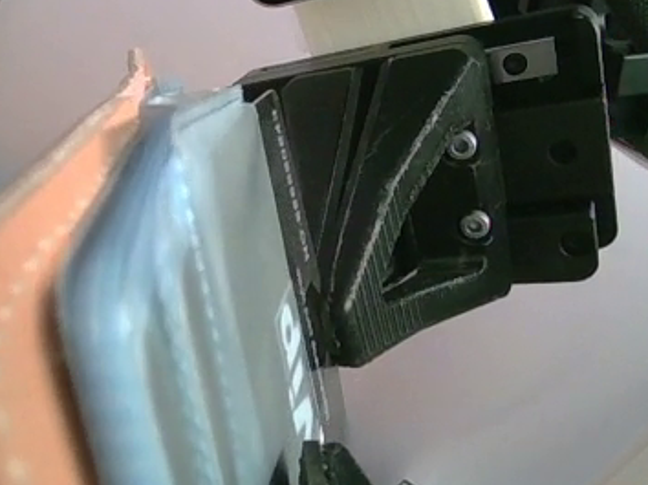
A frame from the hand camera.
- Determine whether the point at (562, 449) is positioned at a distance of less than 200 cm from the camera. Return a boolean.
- True
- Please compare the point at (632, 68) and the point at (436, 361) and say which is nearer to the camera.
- The point at (632, 68).
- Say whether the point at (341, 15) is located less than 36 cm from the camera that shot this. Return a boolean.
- True
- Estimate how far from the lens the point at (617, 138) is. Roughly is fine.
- Roughly 27 cm.
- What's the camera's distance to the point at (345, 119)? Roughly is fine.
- Roughly 17 cm.
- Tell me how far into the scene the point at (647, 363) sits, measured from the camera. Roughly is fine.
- Roughly 77 cm.
